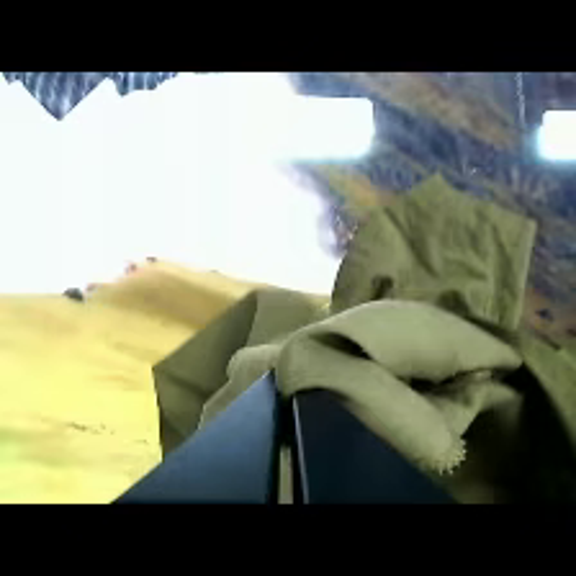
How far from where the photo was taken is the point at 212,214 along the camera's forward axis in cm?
45.7

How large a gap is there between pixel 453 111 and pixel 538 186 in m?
0.111

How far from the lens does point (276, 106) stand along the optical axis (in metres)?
0.483

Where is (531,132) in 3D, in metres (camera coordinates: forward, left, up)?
(0.570, -0.242, 0.153)

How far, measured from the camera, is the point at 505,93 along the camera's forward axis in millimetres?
562

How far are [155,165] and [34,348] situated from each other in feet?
0.502

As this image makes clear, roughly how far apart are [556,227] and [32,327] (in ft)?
1.527

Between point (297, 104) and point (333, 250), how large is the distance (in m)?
0.120

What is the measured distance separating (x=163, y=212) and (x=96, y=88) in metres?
0.100

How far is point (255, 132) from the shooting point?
47.6 cm

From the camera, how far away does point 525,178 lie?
567 millimetres

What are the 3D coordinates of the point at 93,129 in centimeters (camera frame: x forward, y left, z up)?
(43.6, 12.3, 11.9)

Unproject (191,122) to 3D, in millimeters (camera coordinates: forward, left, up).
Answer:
(459, 57, 131)

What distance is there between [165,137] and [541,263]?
357mm

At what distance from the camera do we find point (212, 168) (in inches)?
18.17

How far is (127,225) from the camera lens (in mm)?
434

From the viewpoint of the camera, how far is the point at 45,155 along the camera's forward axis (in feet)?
1.400

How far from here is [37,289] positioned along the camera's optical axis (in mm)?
418
